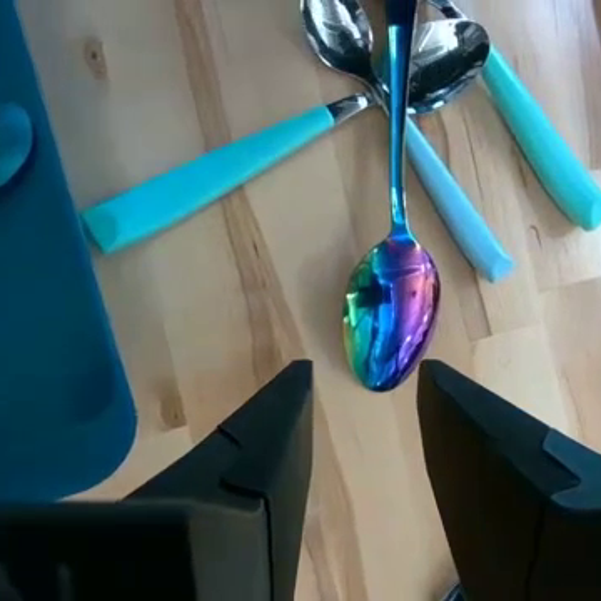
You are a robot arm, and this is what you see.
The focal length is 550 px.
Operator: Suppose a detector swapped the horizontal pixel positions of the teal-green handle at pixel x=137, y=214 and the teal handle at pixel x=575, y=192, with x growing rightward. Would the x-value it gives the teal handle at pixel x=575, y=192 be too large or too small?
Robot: Too small
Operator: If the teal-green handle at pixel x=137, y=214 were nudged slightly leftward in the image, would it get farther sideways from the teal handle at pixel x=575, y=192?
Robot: Yes
